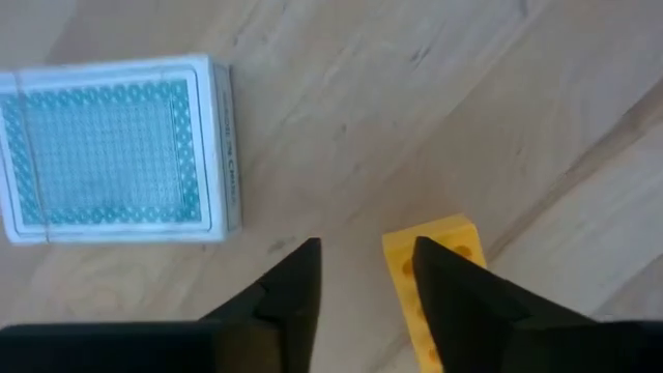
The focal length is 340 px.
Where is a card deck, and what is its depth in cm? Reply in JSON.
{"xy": [114, 148], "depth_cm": 12.6}
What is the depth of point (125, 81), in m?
0.121
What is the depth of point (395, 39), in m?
0.124
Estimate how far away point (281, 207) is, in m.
0.141
